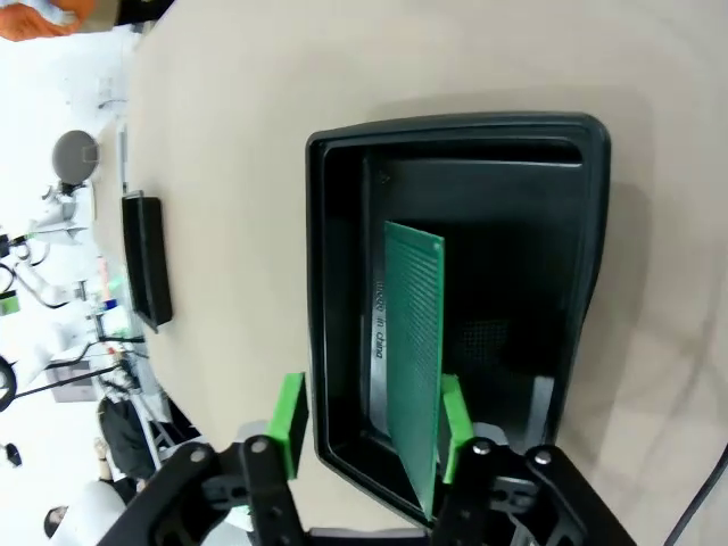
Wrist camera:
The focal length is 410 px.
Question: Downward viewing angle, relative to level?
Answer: About 43 degrees.

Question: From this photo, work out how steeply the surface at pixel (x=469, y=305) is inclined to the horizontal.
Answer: About 2 degrees.

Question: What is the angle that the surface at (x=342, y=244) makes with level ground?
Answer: About 83 degrees.

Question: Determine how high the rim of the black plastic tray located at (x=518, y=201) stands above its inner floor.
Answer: About 29 millimeters.

